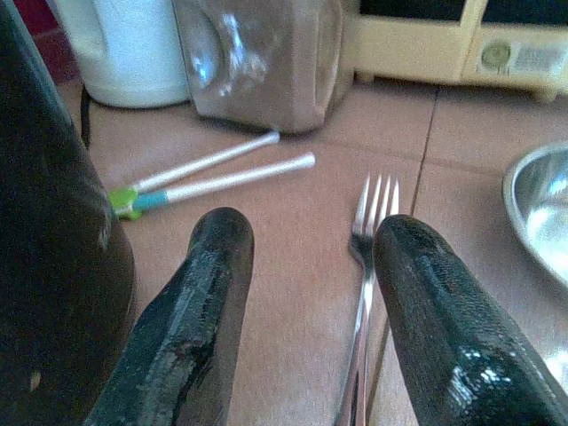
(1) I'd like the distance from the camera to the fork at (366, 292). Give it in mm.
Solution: 167
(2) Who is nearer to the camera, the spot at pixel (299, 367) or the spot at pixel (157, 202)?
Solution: spot at pixel (299, 367)
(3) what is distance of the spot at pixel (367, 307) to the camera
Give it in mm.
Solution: 161
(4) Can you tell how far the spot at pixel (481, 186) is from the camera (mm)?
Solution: 224
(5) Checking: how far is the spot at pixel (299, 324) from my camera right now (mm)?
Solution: 157
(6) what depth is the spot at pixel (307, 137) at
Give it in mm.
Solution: 275
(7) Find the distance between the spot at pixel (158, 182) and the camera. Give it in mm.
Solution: 232
